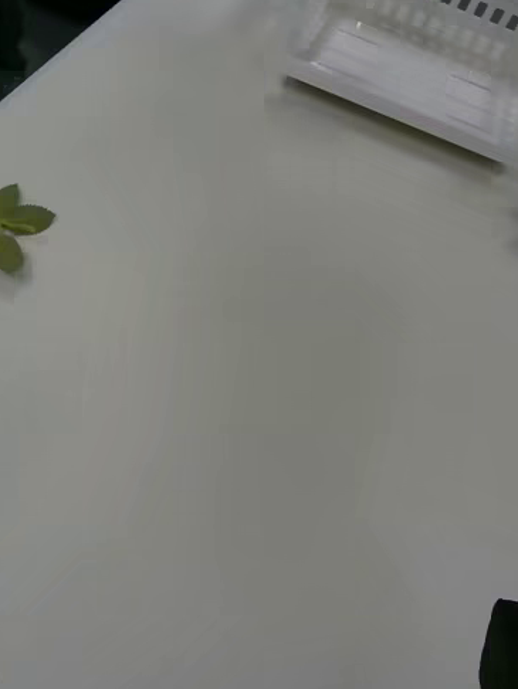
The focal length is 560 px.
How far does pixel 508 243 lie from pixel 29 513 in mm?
564

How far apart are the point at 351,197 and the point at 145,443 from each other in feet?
1.20

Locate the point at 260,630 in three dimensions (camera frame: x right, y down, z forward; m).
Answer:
(0.001, 0.191, 0.369)

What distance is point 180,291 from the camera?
1.647 feet

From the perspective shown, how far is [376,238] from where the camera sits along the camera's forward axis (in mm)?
595

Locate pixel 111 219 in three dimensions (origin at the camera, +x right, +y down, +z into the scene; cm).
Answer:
(-14.2, -12.1, 53.0)

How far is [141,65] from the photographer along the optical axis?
669mm

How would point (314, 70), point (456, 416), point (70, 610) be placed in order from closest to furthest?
1. point (70, 610)
2. point (456, 416)
3. point (314, 70)

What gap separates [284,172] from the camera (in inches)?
24.43

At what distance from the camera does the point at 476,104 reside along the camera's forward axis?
2.556ft

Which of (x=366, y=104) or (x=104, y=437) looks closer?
(x=104, y=437)

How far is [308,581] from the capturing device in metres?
0.39

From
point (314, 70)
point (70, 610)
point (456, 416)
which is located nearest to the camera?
point (70, 610)

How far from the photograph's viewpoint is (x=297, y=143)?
2.145 ft

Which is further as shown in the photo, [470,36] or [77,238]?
[470,36]

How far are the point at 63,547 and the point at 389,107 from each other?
1.992ft

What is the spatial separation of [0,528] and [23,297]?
0.19m

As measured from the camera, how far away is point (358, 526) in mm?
422

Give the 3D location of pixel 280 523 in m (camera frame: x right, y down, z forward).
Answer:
(0.016, 0.132, 0.410)

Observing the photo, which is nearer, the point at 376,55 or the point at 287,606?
the point at 287,606

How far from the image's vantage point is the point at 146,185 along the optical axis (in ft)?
1.85

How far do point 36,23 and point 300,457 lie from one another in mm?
2110

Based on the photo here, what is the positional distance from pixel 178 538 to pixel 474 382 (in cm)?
30.5
